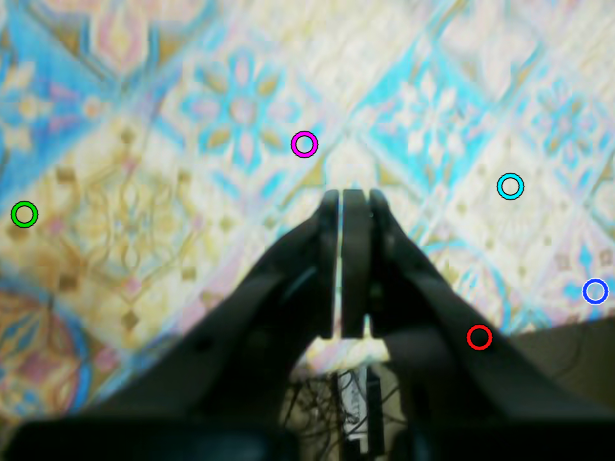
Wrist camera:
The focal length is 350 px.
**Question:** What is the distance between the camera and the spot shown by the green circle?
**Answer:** Roughly 0.184 meters.

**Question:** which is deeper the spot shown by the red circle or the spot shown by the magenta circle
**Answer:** the spot shown by the magenta circle

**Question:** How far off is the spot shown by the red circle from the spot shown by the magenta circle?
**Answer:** Estimated: 0.169 meters.

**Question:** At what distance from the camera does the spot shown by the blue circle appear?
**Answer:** Estimated at 0.238 meters.

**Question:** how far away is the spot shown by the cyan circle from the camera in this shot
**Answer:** Close to 0.234 meters.

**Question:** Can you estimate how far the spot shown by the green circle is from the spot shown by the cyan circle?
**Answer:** Best guess: 0.286 meters.

